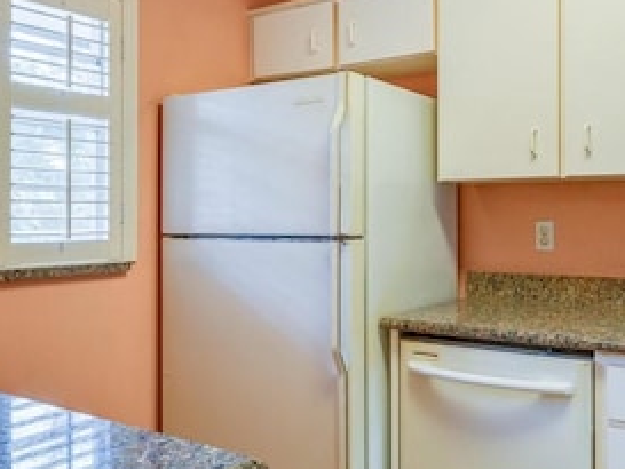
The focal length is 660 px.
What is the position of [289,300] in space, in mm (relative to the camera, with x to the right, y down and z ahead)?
(-59, 199, 2039)

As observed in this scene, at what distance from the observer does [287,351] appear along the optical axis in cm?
206

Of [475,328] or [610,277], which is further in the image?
[610,277]

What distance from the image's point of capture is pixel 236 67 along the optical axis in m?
2.69

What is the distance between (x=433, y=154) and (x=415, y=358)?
2.40ft

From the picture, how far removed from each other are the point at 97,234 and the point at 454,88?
125 centimetres

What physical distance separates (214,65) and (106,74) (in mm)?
488

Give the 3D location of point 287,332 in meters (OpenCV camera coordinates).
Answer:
(-0.07, 0.30, 2.06)

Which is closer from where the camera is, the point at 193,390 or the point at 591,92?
the point at 591,92

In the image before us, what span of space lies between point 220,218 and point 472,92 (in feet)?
3.01

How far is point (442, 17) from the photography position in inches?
84.6

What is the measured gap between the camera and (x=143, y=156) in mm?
2360

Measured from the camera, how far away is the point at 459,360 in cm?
187

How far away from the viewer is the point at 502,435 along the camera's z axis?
1797 mm

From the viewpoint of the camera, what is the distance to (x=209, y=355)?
88.8 inches

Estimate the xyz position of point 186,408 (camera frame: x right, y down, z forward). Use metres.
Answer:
(-0.41, 0.59, 2.33)

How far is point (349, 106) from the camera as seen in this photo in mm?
1903

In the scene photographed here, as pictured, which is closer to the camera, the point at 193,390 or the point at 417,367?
the point at 417,367

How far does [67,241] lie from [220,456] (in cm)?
140

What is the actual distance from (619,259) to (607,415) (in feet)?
2.28

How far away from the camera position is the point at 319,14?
2.48 meters
